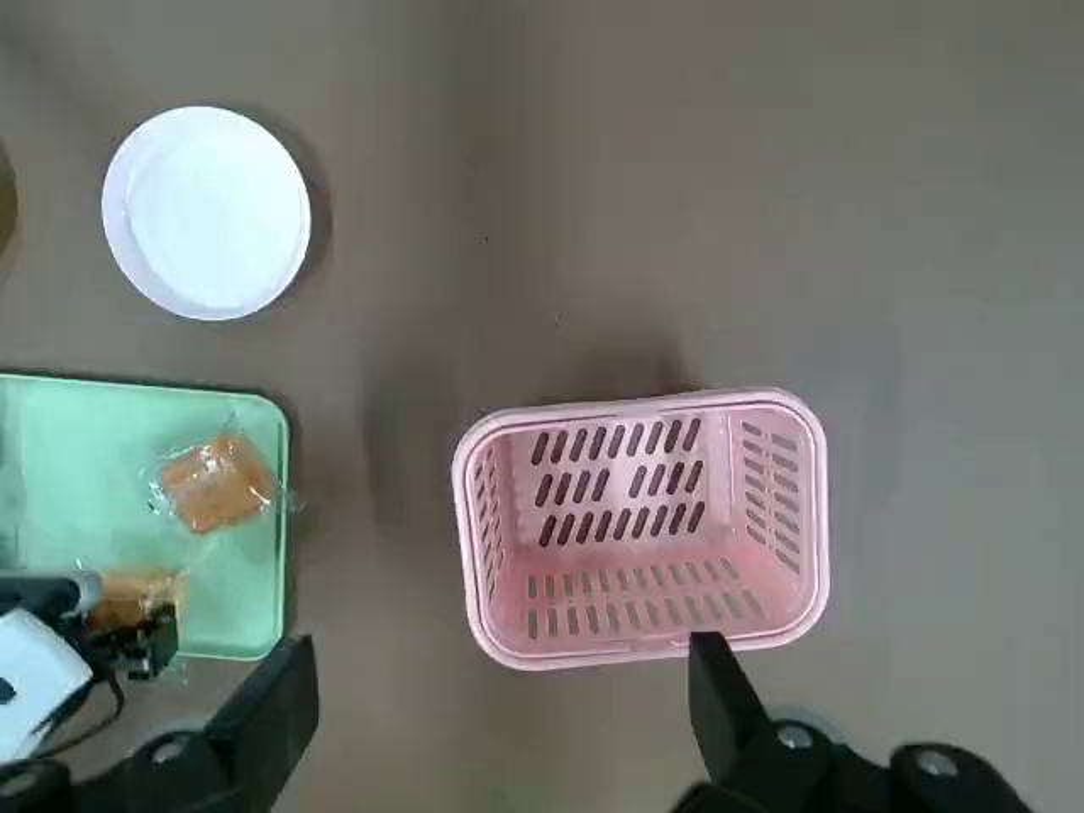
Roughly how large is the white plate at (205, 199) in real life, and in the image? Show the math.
Actual size ~ 18.5 cm
Edges: (205, 107), (205, 319)
Size in pixels = 319 - 107 = 212 px
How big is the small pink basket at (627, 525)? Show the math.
Actual size ~ 27.6 cm
Edges: (460, 546), (826, 511)
Size in pixels = sqrt((826 - 460)**2 + (546 - 511)**2) = 368 px
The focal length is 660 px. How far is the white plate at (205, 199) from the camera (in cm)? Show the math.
Depth = focal length * actual size / size in pixels = 660 * 18.5 / 212 = 57.6 cm
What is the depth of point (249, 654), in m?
0.651
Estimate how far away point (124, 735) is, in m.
0.664
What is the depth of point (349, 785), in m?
0.675
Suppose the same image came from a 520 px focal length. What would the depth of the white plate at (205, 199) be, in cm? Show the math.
Depth = focal length * actual size / size in pixels = 520 * 18.5 / 212 = 45.4 cm
